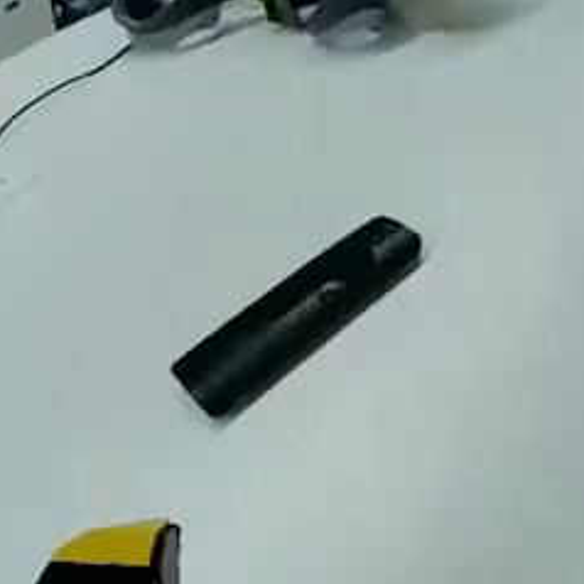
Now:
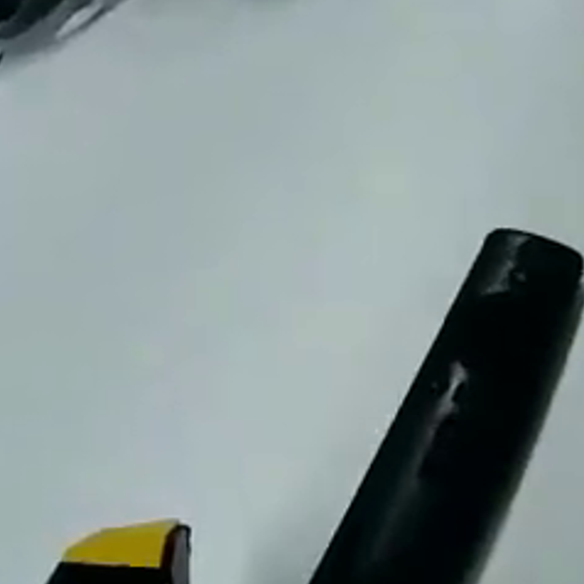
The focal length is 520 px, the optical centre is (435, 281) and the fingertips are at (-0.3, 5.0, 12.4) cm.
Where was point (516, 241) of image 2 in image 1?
[389, 227]
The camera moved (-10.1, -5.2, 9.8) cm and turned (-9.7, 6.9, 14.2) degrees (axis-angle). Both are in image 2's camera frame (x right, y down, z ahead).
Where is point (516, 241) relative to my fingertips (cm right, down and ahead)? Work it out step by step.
Match in image 1: (389, 227)
Lens distortion: small
Corrected for the turn = (389, 227) rotated by (9.7, -6.9, -14.2) degrees = (299, 156)
Shift in x = 299 − 516 = -217 px
Pixels from centre = 299 − 435 = -136 px
Depth = (focal length × move right − pixels from centre × move ahead) / shift = (520 × (-10.1) − (-136) × 9.8) / (-217) = (-5252 − (-1332.8)) / (-217) = -3919.2 / (-217) = 18.1 cm
Right of the camera = (x − centre x) × depth / focal length = (516 − 435) × 18.1 / 520 = 2.8 cm
Down from the camera = (y − centre y) × depth / focal length = (241 − 281) × 18.1 / 520 = -1.4 cm
From the fingertips = (right, down, depth) − fingertips = (2.8, -1.4, 18.1) − (-0.3, 5.0, 12.4) = (3.1, -6.4, 5.7) cm
If I closed now, would that point be between the fingertips? no
